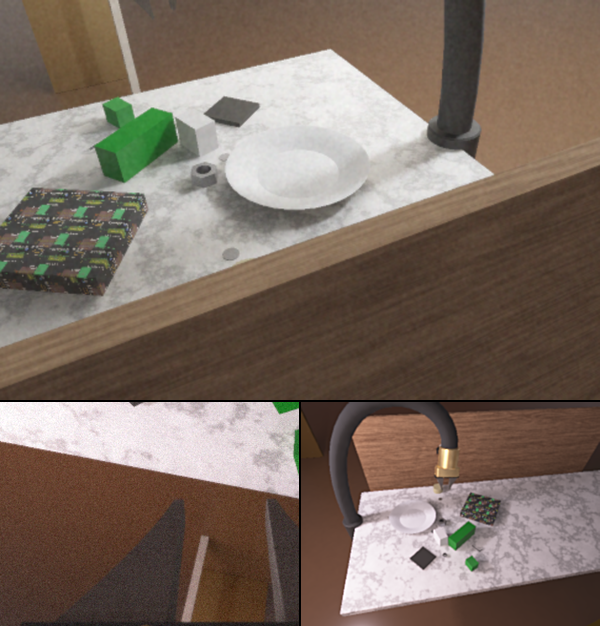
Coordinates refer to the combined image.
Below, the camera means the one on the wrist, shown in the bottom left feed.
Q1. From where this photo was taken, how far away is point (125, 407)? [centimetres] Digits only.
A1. 47.0

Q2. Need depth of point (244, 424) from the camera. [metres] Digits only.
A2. 0.440

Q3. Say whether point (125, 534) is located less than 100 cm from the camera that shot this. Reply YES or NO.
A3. NO

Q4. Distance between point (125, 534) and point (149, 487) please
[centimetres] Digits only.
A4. 41.0

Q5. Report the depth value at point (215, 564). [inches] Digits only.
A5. 78.7

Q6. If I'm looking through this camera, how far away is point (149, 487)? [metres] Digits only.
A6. 1.643

